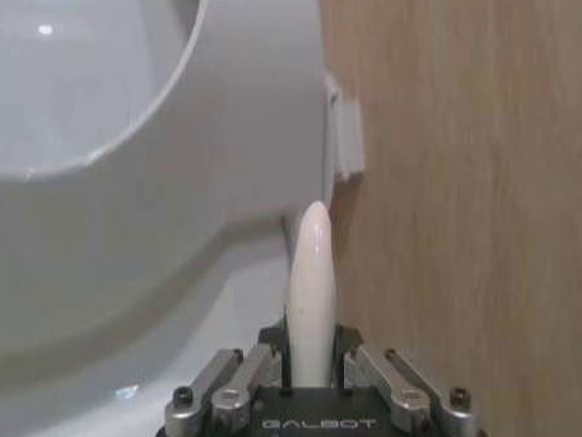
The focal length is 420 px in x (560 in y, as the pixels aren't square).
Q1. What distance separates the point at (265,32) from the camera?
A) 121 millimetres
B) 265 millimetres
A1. B) 265 millimetres

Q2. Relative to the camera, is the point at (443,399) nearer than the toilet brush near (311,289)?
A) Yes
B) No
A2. A) Yes

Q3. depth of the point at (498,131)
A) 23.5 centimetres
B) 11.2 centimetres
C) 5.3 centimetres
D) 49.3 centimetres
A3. D) 49.3 centimetres

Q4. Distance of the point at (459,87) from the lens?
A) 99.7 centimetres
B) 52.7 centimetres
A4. B) 52.7 centimetres

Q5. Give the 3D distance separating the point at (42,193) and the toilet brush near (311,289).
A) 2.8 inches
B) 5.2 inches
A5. B) 5.2 inches

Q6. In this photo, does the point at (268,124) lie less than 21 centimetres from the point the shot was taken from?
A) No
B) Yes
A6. A) No

